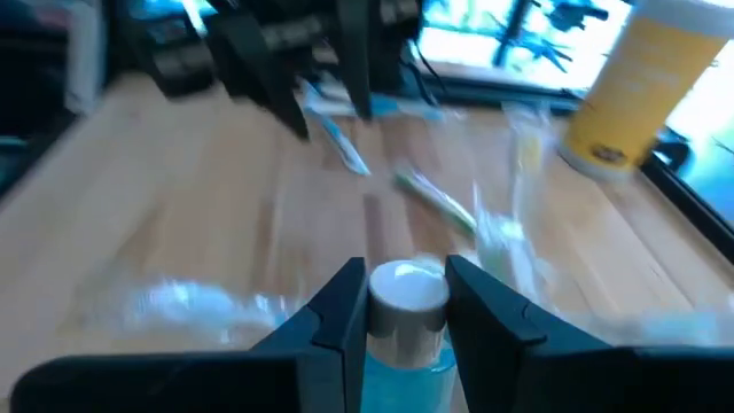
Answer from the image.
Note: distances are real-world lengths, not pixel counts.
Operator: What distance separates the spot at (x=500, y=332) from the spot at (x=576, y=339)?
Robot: ~12 millimeters
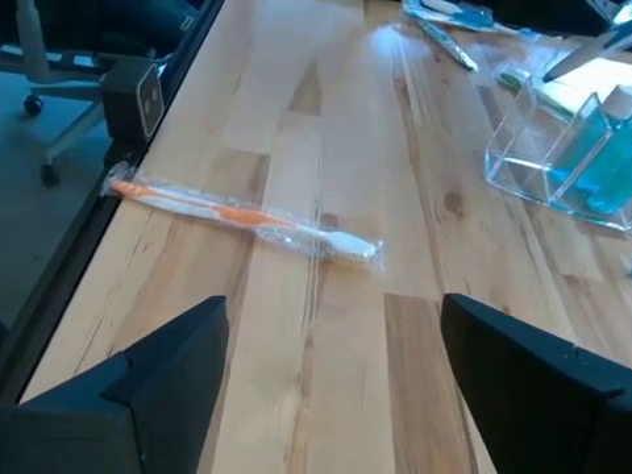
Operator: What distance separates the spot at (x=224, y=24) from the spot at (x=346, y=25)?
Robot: ~160 millimeters
